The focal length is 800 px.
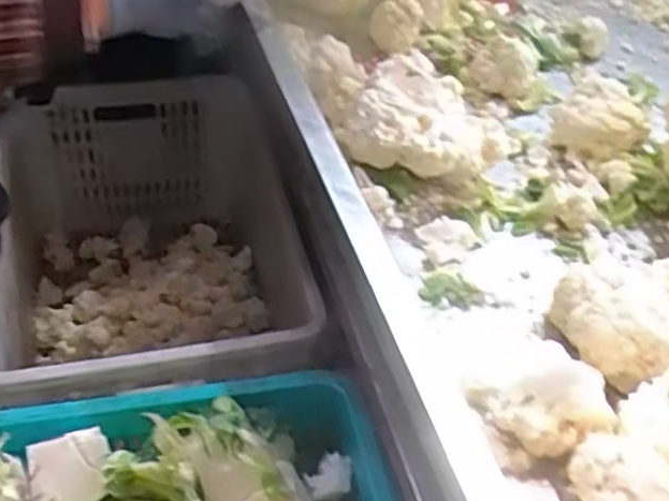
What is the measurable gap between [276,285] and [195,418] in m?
0.361

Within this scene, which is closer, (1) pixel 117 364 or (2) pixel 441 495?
(2) pixel 441 495

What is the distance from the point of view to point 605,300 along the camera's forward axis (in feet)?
2.126

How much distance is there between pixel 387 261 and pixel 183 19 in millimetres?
334

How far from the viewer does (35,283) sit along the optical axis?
1172 mm

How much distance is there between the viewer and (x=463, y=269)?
0.744 meters

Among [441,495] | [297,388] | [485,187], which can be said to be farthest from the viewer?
[485,187]

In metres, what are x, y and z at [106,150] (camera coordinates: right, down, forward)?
(-0.344, -0.151, 1.197)

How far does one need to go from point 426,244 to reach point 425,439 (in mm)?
231

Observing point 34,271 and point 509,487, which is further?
point 34,271

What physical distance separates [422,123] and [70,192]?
0.621 meters

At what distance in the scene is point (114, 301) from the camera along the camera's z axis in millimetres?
1072

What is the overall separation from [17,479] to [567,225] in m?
0.567

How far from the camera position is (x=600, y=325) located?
25.11 inches

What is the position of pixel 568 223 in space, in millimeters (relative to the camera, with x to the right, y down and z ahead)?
(233, -27, 806)

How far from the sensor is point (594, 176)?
867 millimetres

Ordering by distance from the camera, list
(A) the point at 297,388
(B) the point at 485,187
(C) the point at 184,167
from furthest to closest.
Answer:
(C) the point at 184,167 > (B) the point at 485,187 > (A) the point at 297,388

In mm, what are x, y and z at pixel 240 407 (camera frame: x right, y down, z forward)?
(-84, 140, 711)

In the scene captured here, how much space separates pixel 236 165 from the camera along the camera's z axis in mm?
1255

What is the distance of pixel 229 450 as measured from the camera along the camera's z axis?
691 mm

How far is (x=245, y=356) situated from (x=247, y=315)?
0.244m

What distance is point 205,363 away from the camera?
2.600 feet

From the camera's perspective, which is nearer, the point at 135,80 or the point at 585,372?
the point at 585,372
